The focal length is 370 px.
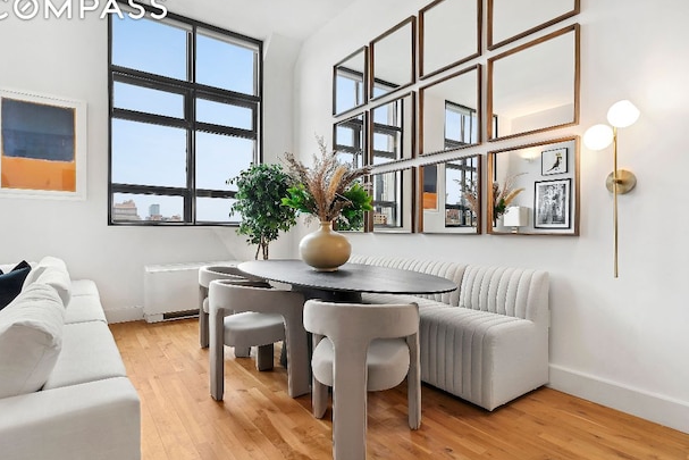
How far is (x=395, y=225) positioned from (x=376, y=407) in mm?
2075

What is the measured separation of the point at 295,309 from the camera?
7.54ft

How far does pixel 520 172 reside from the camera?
9.33 ft

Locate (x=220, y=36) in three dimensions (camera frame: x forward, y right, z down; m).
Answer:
(5.17, -1.72, -2.68)

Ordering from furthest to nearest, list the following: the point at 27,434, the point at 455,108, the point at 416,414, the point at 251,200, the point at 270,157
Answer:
the point at 270,157 > the point at 251,200 > the point at 455,108 > the point at 416,414 > the point at 27,434

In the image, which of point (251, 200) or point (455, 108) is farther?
point (251, 200)

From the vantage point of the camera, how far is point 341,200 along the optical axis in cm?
268

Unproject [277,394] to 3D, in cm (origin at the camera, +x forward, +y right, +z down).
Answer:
(242, -44, 108)

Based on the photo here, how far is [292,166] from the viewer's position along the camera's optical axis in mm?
2649

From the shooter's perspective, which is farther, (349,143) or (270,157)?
(270,157)

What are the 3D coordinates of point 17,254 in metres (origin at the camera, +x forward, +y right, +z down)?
(3.81, -3.36, 0.26)

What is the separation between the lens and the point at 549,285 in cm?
265

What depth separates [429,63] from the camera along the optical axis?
3.57m

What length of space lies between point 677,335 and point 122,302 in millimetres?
5038

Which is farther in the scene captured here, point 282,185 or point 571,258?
point 282,185

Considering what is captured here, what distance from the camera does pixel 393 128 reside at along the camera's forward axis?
4.00 metres

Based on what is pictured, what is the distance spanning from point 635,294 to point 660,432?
2.45 ft

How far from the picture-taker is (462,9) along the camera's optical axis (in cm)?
326

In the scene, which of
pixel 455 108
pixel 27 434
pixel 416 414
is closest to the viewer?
pixel 27 434

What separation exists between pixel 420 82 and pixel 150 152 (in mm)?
3377

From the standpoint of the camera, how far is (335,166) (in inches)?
112

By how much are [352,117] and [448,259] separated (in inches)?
85.5

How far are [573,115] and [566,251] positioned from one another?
0.93 meters
